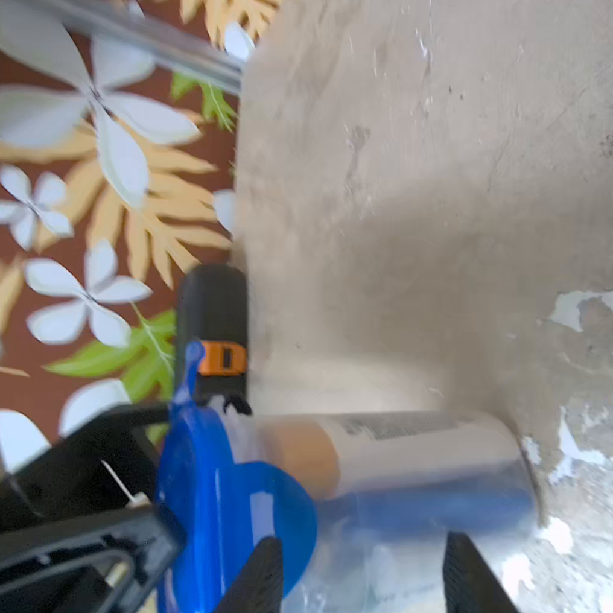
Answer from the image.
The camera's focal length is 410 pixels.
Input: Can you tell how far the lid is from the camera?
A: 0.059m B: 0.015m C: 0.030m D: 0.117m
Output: D
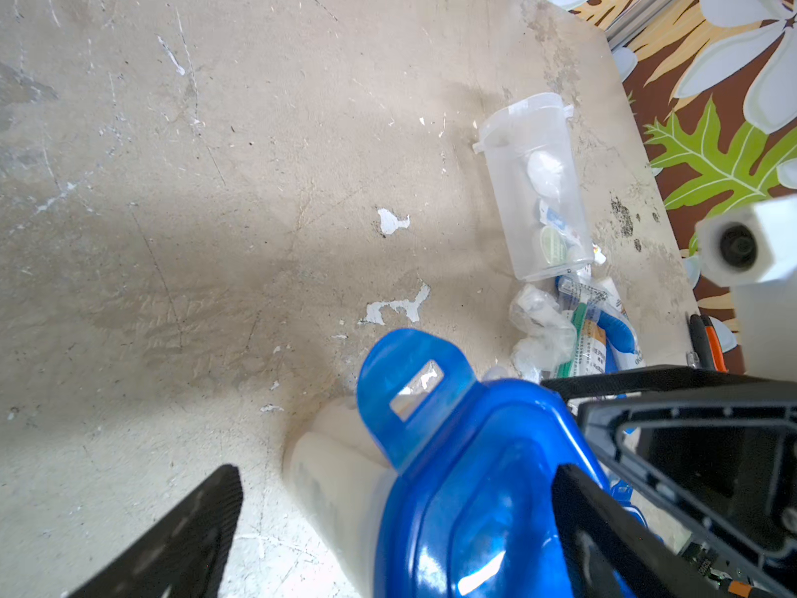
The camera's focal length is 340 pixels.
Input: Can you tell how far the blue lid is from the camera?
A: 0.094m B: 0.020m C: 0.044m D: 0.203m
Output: A
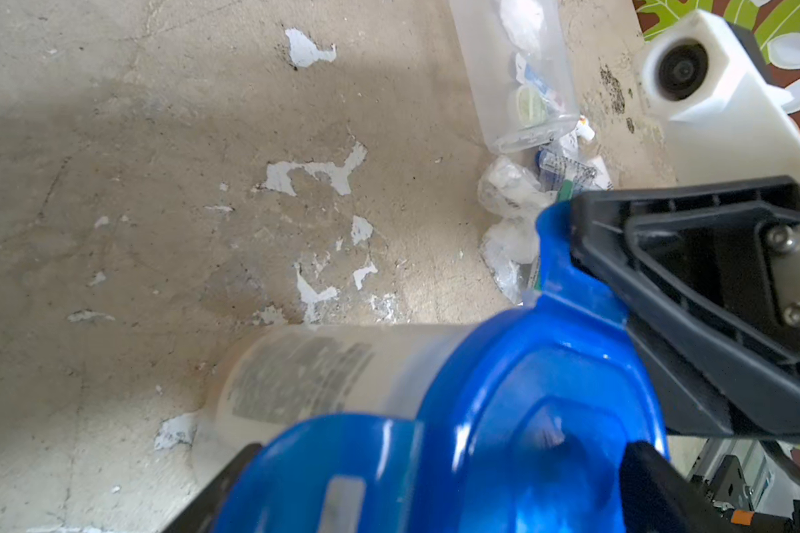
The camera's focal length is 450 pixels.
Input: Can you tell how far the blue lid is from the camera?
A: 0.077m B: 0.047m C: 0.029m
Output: A
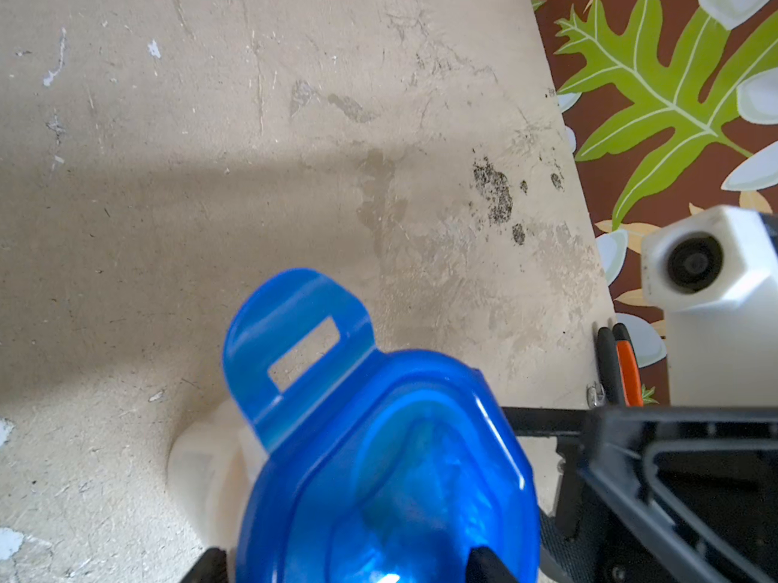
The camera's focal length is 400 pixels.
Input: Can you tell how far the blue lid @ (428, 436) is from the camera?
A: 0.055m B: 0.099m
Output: B
